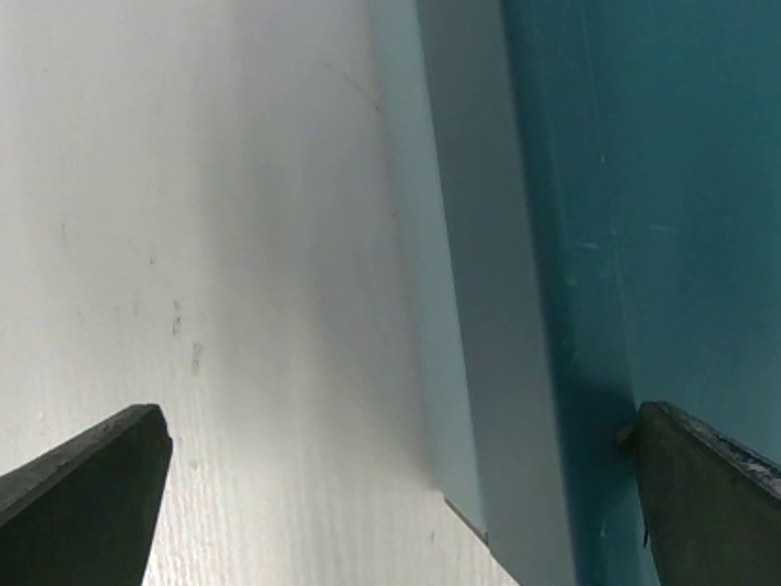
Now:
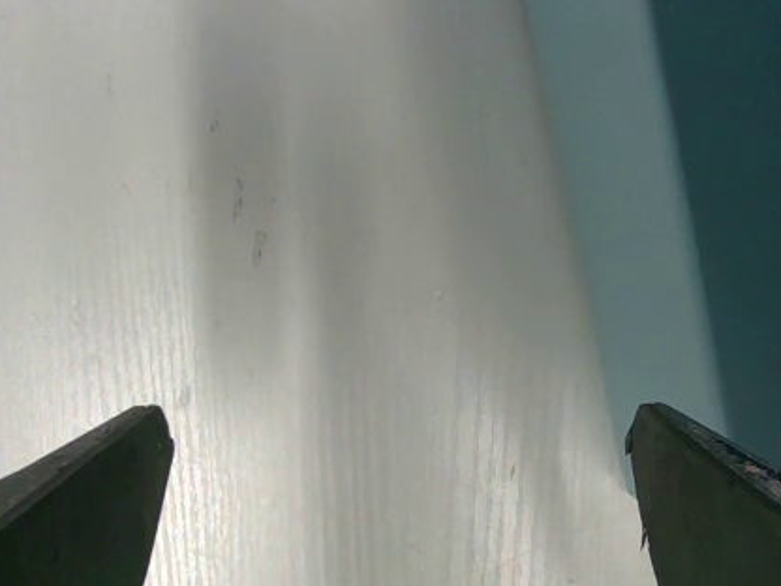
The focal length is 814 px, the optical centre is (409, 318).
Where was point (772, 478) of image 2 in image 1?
on the gripper
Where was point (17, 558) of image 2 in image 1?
on the gripper
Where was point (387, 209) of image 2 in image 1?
[303, 316]
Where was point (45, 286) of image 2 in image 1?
[15, 404]
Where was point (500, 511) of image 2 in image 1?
[424, 573]
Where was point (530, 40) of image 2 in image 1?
[411, 169]
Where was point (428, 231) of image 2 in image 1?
[340, 332]
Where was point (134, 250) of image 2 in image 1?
[89, 368]
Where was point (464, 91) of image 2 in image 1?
[360, 214]
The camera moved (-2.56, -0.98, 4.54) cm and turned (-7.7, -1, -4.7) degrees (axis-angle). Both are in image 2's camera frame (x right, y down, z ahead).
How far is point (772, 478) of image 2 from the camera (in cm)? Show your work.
In image 1: it moves with the camera, so can't triangulate
Depth by eye ≈ 10.4 cm
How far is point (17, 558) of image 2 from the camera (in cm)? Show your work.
In image 1: it moves with the camera, so can't triangulate
Depth by eye ≈ 9.0 cm
